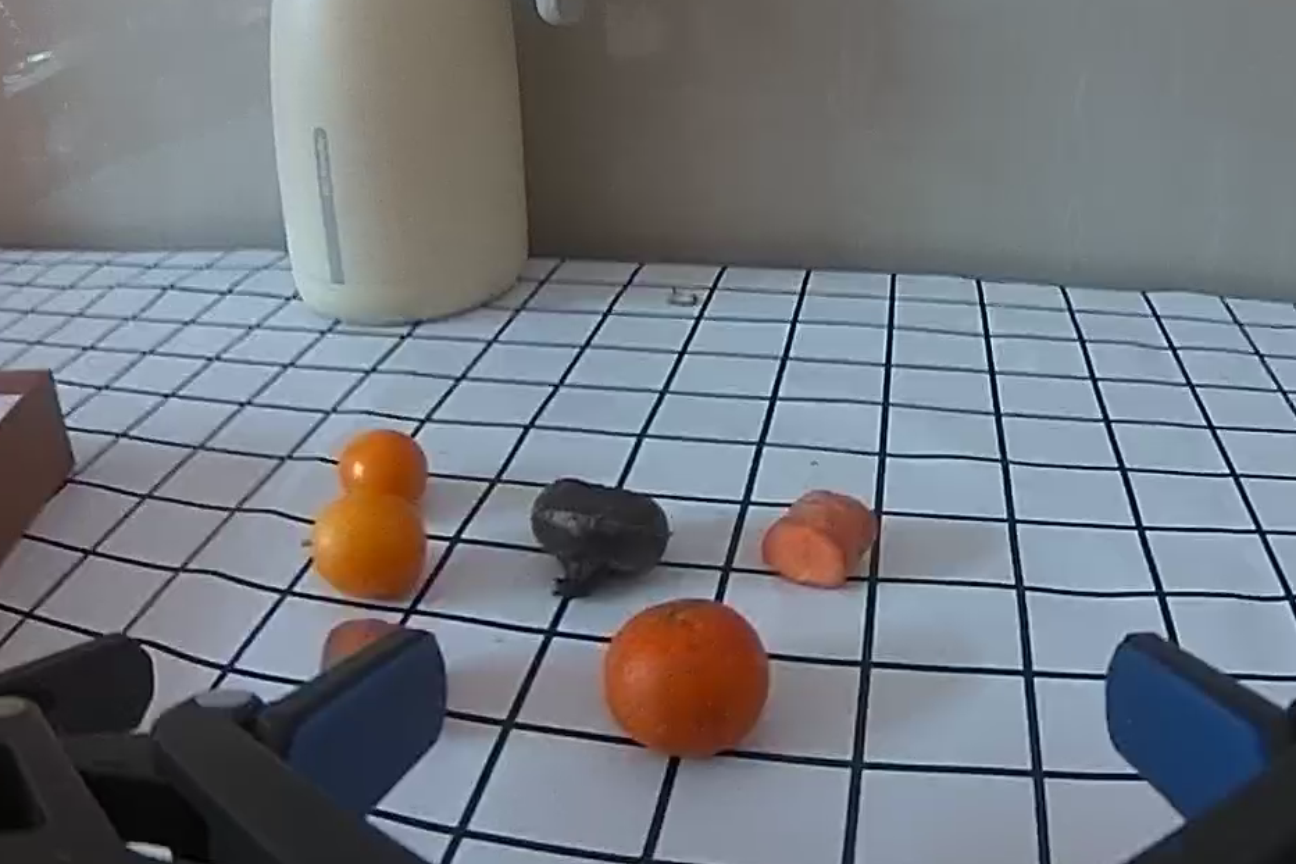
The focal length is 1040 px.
### Pretend the robot grabs the tangerine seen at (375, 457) and brings it to the small orange fruit seen at (684, 664). Does the gripper carry it left or right in the frame?
right

### Is the small orange fruit seen at (684, 664) narrow enough to fit between fingers with a 3 cm opening? Write 1 for yes and 0 for no.
0

### For reaching the small orange fruit seen at (684, 664), does the tangerine go up or down in the picture?
down

